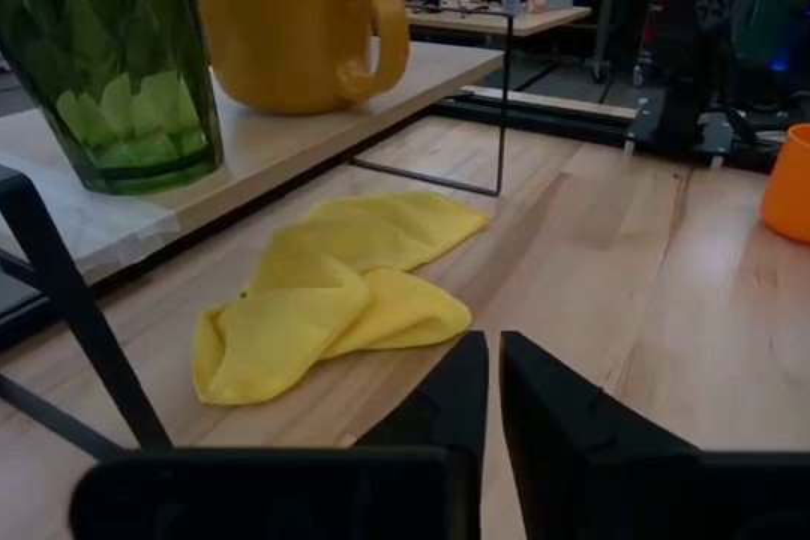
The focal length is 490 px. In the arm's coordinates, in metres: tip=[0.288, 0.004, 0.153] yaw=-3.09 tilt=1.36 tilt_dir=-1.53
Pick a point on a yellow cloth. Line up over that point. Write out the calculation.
Yellow cloth: at (330, 302)
Where the gripper would land: below the image
Gap right in the image ≈ -0.086 m
Gap up in the image ≈ 0.174 m
Image right, in the arm's axes = (cos(yaw), sin(yaw)) = (cos(-3.09), sin(-3.09)) = (-0.999, -0.052)
Image up, in the arm's axes = (-sin(yaw), cos(yaw)) = (0.052, -0.999)
Move = gap right · image right + gap up · image up = -0.086 · (-0.999, -0.052) + 0.174 · (0.052, -0.999) = (0.095, -0.169) m
New position = tip + move = (0.288, 0.004) + (0.095, -0.169) = (0.383, -0.165) m
Length of the move = √(0.095² + (-0.169)²) = 0.194 m
Lined up already (within 0.02 m)? 0.194 ≥ 0.02, so no
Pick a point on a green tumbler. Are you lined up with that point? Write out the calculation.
Green tumbler: at (104, 54)
Where the gripper would land: below the image
Gap right in the image ≈ -0.147 m
Gap up in the image ≈ 0.117 m
Image right, in the arm's axes = (cos(yaw), sin(yaw)) = (cos(-3.09), sin(-3.09)) = (-0.999, -0.052)
Image up, in the arm's axes = (-sin(yaw), cos(yaw)) = (0.052, -0.999)
Move = gap right · image right + gap up · image up = -0.147 · (-0.999, -0.052) + 0.117 · (0.052, -0.999) = (0.153, -0.109) m
New position = tip + move = (0.288, 0.004) + (0.153, -0.109) = (0.441, -0.105) m
Length of the move = √(0.153² + (-0.109)²) = 0.188 m
Lined up (within 0.02 m)? 0.188 ≥ 0.02, so no
